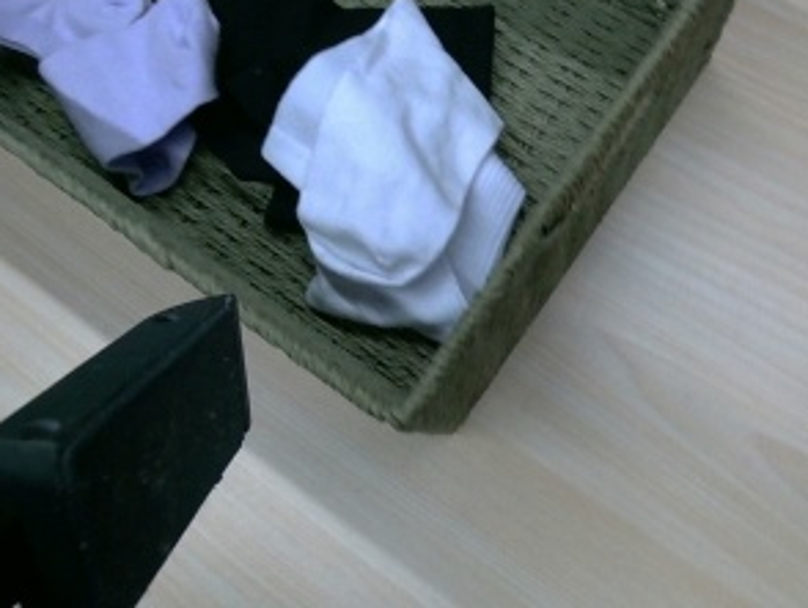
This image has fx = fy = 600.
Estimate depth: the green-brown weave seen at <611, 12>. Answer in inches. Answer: ~13.6 inches.
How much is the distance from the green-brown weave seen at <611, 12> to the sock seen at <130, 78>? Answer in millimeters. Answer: ~267 millimeters.
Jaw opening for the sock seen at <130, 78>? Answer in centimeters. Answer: ~7.3 centimeters.
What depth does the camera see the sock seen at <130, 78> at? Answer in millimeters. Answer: ~313 millimeters.
